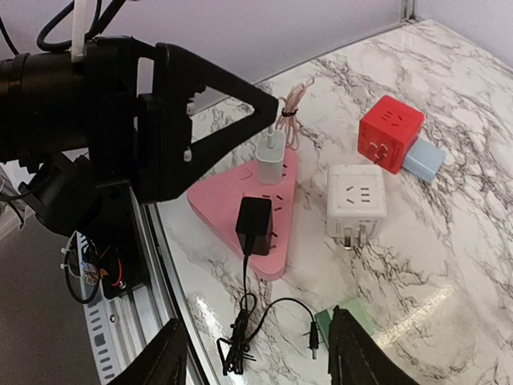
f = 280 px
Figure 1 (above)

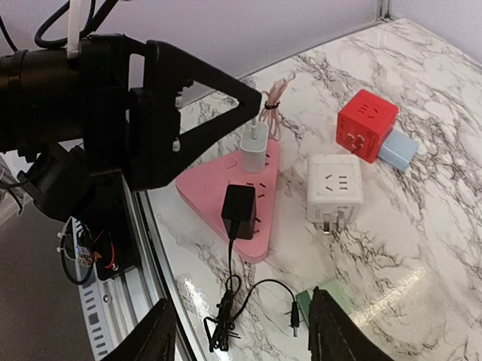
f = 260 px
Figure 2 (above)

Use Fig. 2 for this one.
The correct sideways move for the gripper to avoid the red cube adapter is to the left.
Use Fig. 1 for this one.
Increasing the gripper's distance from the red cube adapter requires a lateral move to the left.
